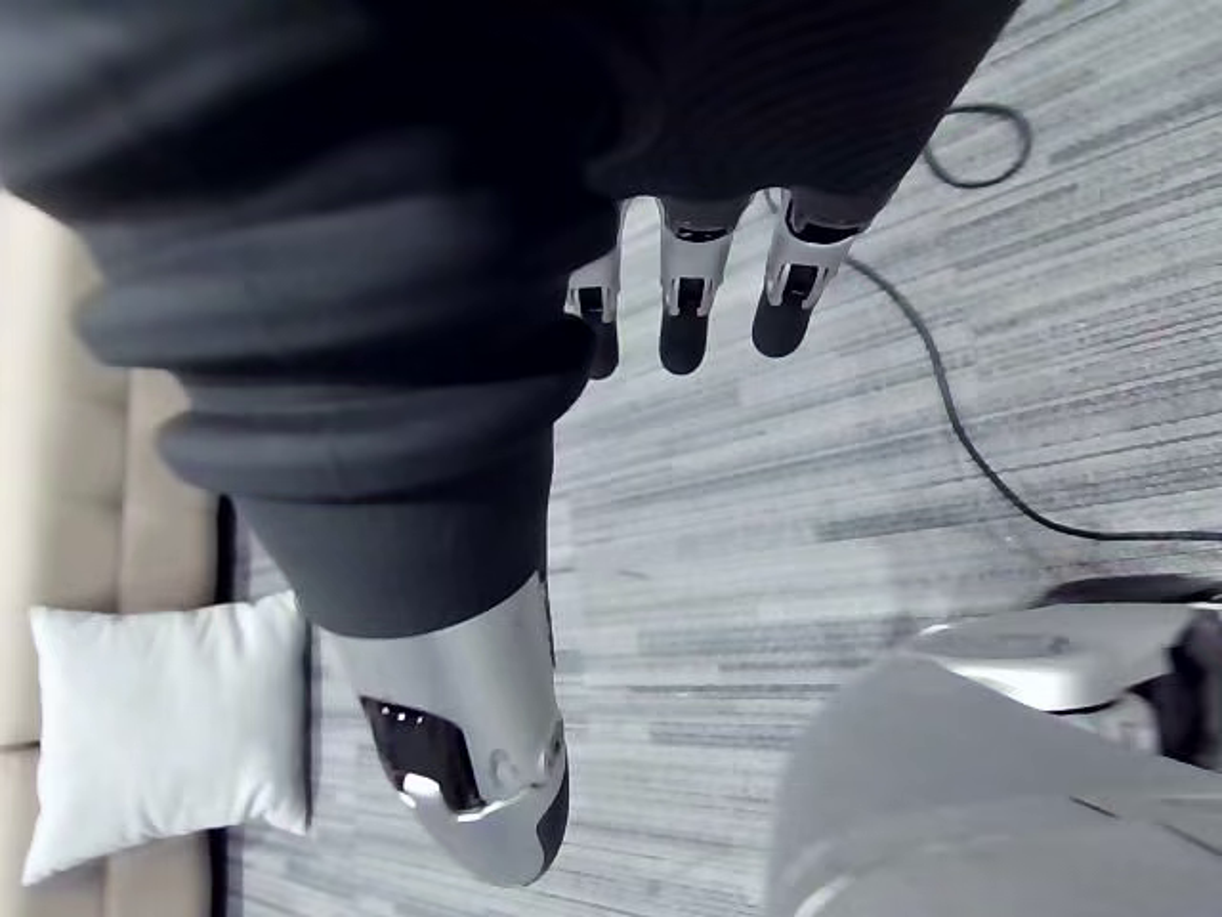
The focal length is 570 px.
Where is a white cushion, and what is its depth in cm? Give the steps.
Location: (176, 730)
Edges: (157, 613), (169, 836)
Span in pixels = √((169 − 157)² + (836 − 613)²) = 223 px
Physical span ≈ 35.1 cm
Depth = focal length × physical span / span in pixels = 570 × 35.1 / 223 = 89.7 cm
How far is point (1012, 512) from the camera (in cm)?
53.5
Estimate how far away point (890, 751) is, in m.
0.19
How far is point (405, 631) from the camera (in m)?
0.07
